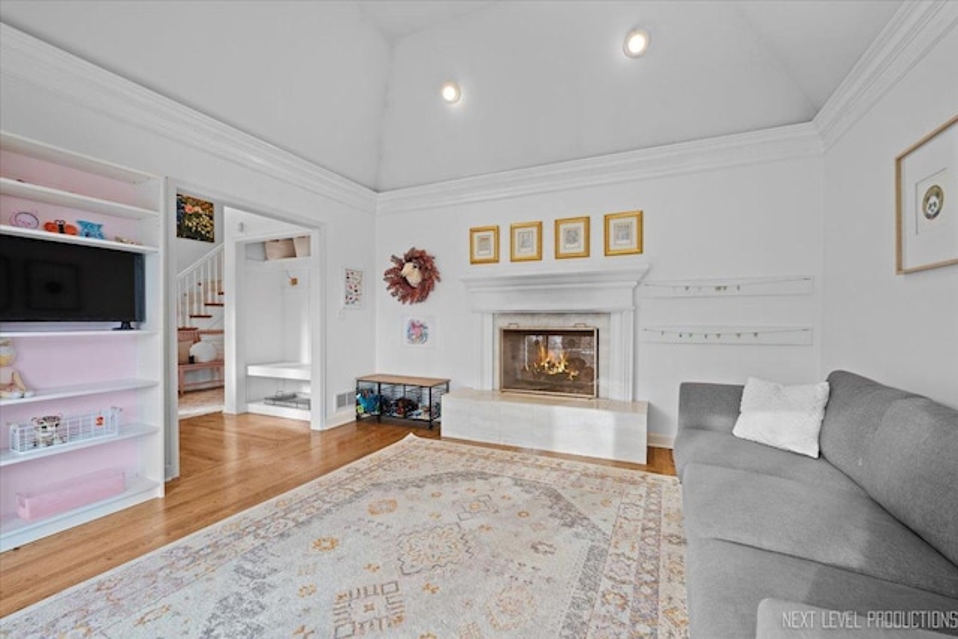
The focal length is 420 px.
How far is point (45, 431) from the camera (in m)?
2.25
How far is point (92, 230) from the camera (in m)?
2.40
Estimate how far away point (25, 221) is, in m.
2.20
